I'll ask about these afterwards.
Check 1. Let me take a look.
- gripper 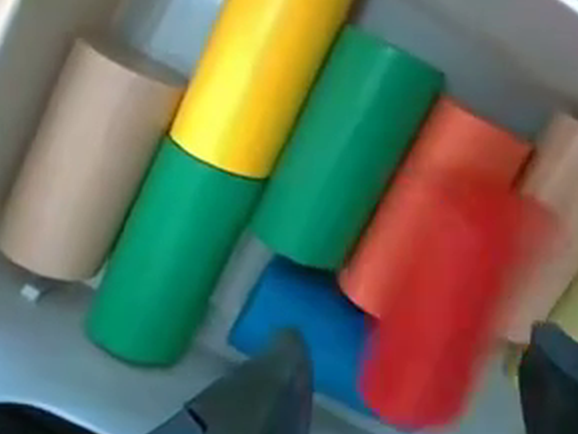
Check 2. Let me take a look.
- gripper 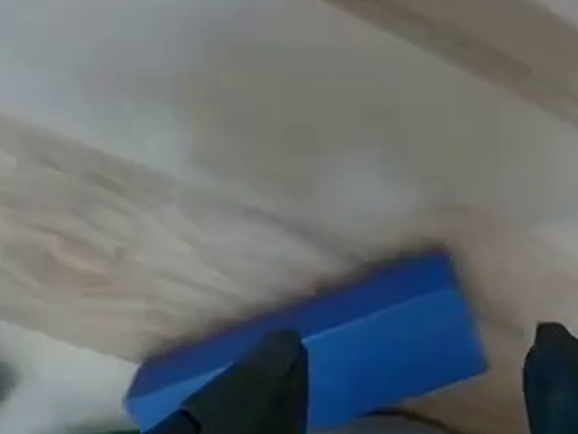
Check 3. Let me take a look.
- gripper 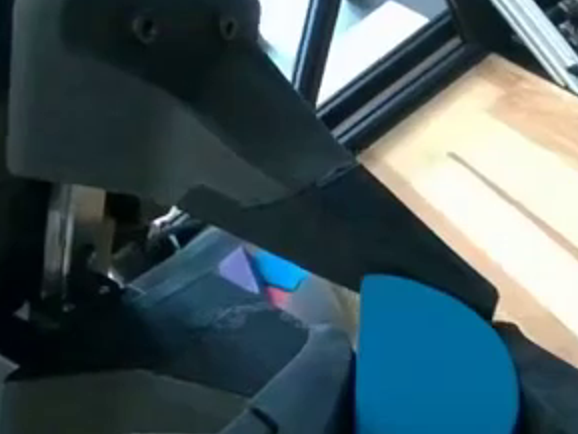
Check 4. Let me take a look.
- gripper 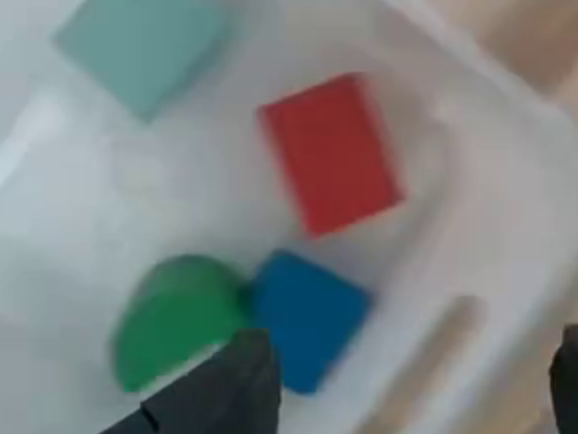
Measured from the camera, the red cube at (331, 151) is 17.6 centimeters away.
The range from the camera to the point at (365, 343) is 21.6 centimeters.
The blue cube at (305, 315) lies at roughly 18.8 centimeters from the camera.
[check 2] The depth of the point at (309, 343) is 13.1 centimeters.
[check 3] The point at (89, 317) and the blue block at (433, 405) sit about 8.3 centimeters from each other.
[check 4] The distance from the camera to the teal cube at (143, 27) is 18.7 centimeters.
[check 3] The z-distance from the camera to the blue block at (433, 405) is 7.7 centimeters.
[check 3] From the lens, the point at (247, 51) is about 12.7 centimeters away.
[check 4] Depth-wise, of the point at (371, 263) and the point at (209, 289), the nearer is the point at (209, 289).
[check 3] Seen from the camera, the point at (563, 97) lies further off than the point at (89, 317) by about 35.5 centimeters.
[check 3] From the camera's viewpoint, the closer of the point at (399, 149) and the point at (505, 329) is the point at (505, 329).
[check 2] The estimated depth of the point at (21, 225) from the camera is 13.7 centimeters.
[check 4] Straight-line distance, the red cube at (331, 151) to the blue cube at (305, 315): 4.8 centimeters.
